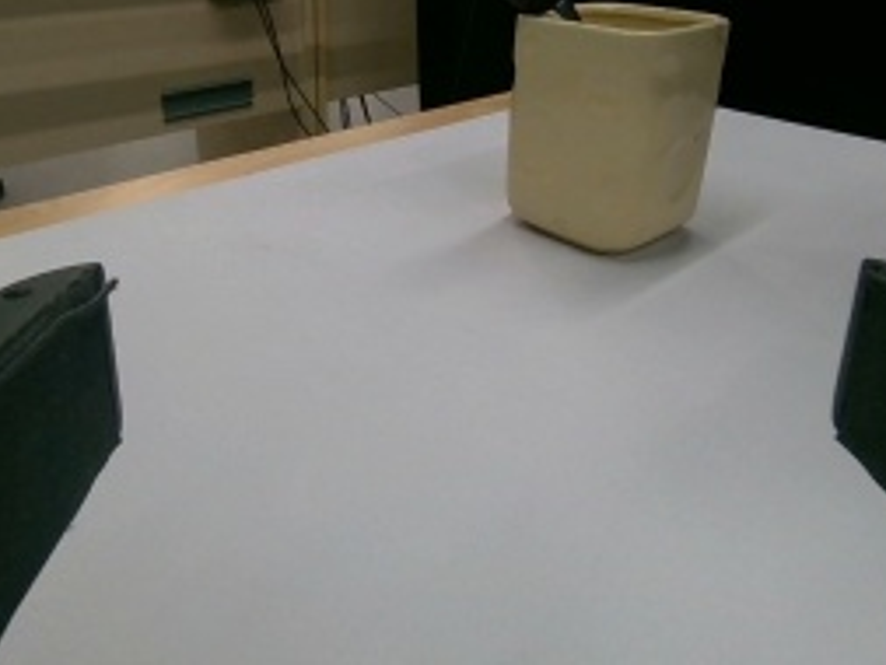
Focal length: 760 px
Question: gripper aperture needed for the cream square ceramic cup (m)?
Answer: 0.093

